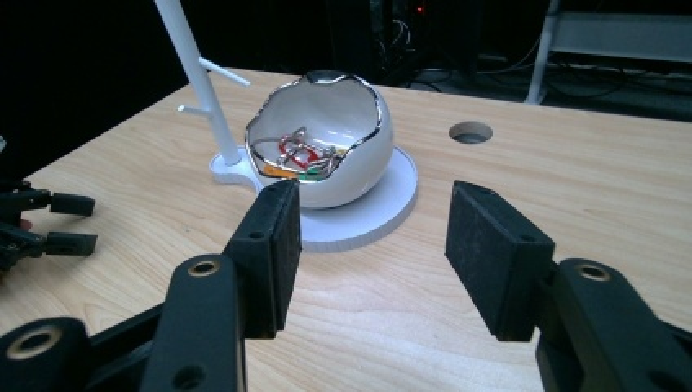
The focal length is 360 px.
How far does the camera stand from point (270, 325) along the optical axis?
0.253ft

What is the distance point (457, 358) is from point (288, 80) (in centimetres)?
53.0

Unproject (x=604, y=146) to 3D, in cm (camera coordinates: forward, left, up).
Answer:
(36.9, -27.2, 5.2)

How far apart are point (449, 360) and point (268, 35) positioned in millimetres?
1584

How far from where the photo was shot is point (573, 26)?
4.499 ft

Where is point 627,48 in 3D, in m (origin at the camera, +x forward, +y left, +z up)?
(1.331, -1.067, 0.558)

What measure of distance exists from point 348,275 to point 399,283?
0.142 feet

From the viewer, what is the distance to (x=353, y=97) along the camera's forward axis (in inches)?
13.38

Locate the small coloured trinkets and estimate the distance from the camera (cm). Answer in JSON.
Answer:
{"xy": [296, 155], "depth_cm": 37.1}

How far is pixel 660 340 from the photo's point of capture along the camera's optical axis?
0.05 metres

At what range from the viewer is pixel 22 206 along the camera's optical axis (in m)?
0.37

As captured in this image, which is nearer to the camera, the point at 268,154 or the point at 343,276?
the point at 343,276

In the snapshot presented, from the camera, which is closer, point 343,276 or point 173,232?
point 343,276

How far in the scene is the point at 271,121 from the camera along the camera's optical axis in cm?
35.8

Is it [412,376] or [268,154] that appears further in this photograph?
[268,154]

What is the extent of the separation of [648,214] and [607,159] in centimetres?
7.8

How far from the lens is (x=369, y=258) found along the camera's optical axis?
31.0 cm

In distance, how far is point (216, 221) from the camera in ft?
1.25
